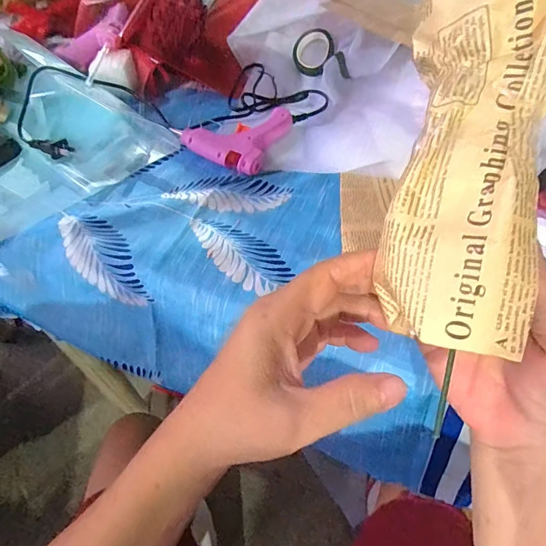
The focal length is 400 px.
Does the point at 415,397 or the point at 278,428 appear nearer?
the point at 278,428

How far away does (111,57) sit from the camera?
0.54 meters

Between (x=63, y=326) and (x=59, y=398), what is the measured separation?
77.7 centimetres

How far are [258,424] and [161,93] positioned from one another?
1.651 feet

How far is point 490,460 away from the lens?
8.13 inches

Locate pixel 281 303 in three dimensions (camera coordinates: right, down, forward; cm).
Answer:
(0.4, 1.4, 18.8)

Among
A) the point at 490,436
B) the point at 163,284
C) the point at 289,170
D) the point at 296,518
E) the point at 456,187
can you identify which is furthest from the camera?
the point at 296,518

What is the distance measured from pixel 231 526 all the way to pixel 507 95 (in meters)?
0.96

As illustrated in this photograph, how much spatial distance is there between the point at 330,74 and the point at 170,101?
215mm

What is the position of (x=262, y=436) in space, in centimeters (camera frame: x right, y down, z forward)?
(-0.4, 7.0, 17.4)

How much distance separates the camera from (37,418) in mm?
1040

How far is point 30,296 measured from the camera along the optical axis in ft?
1.35

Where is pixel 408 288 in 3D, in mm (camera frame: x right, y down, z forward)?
(57, 7, 170)

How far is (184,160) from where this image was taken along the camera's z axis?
0.47 meters

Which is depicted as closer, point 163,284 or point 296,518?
point 163,284

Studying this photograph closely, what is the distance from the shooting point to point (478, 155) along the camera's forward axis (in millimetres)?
166

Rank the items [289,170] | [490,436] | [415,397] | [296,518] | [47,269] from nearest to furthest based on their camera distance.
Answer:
[490,436] → [415,397] → [47,269] → [289,170] → [296,518]

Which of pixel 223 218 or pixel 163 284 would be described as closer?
pixel 163 284

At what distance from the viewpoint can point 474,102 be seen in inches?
6.77

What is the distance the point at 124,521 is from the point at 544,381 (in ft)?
0.68

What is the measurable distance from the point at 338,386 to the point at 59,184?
0.40 m

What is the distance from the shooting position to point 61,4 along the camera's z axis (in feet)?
2.15

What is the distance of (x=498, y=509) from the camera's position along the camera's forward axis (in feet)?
0.67
